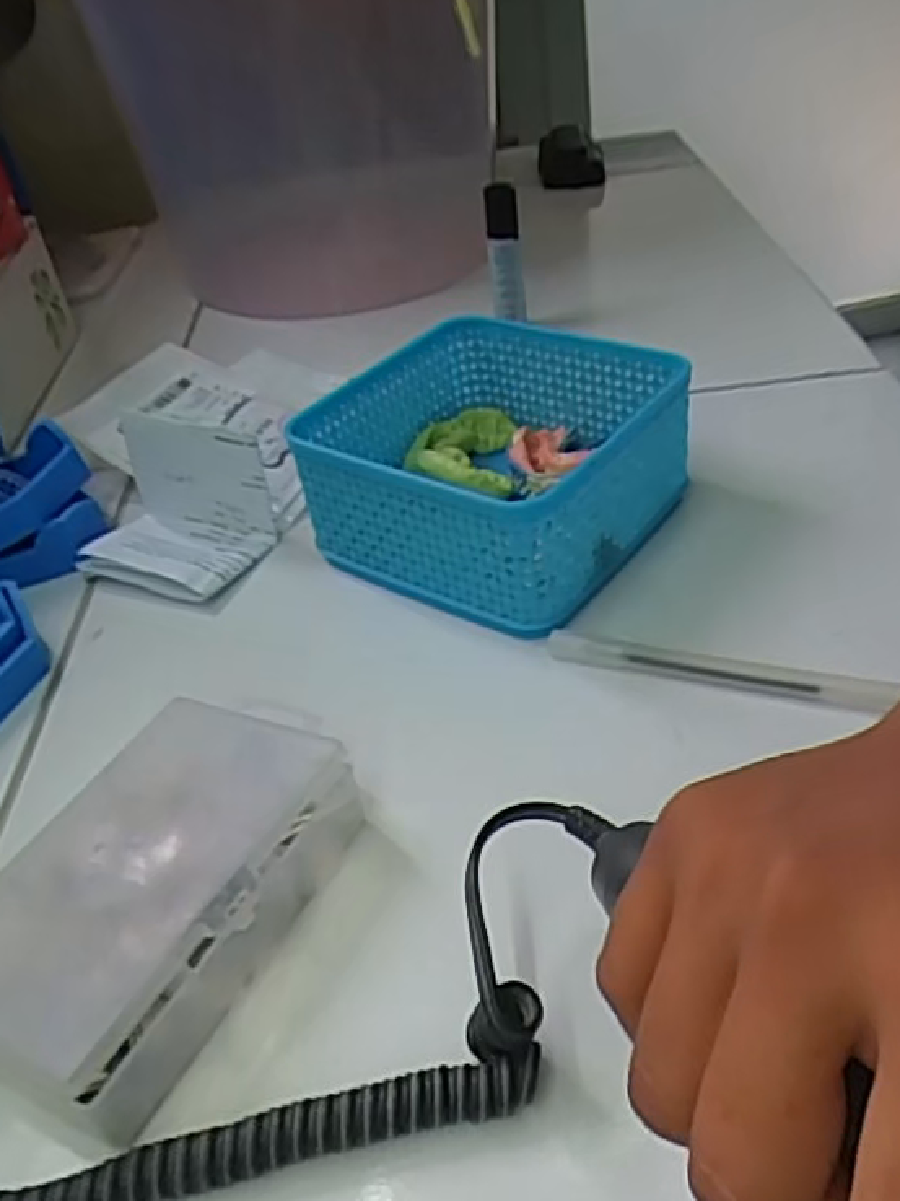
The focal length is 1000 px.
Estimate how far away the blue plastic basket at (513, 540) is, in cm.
43.3
